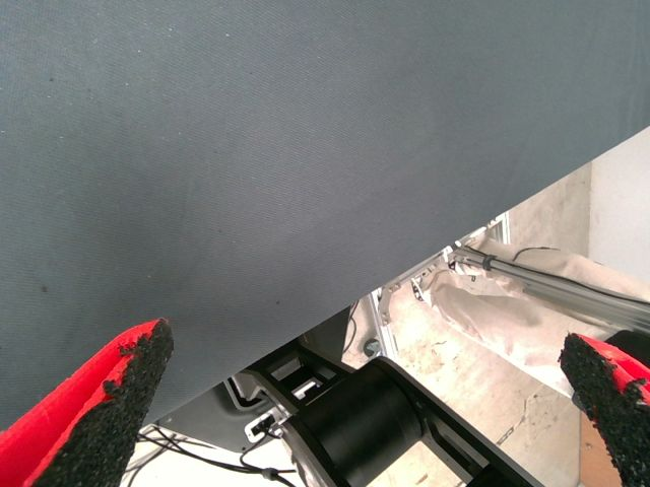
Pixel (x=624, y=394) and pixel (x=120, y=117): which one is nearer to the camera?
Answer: pixel (x=624, y=394)
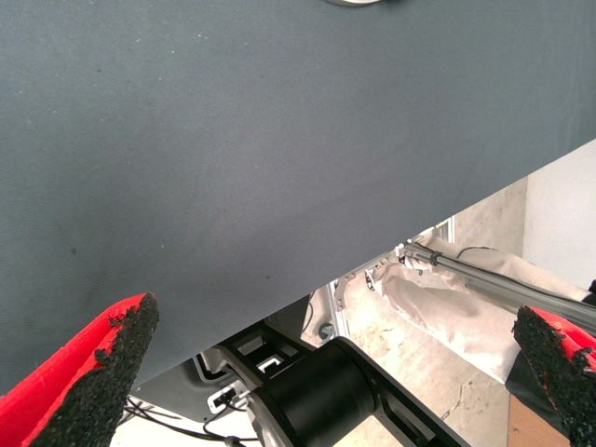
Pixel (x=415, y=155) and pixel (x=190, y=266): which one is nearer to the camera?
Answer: pixel (x=190, y=266)
